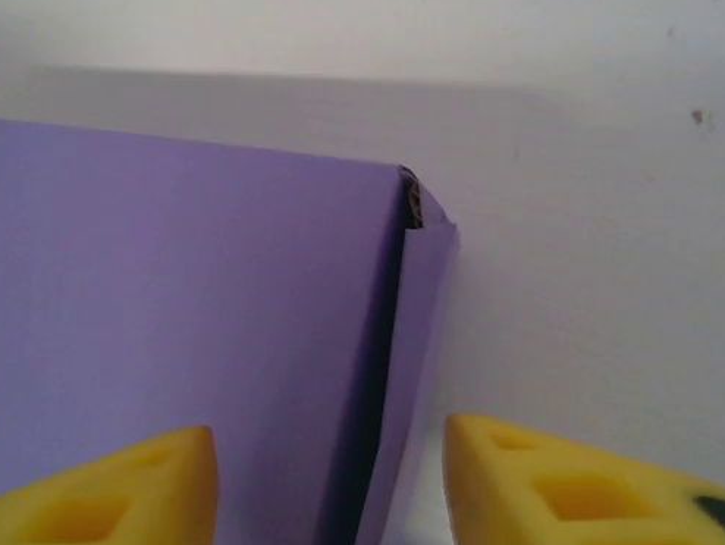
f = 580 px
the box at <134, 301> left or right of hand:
Left
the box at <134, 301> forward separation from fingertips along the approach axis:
0.04 m
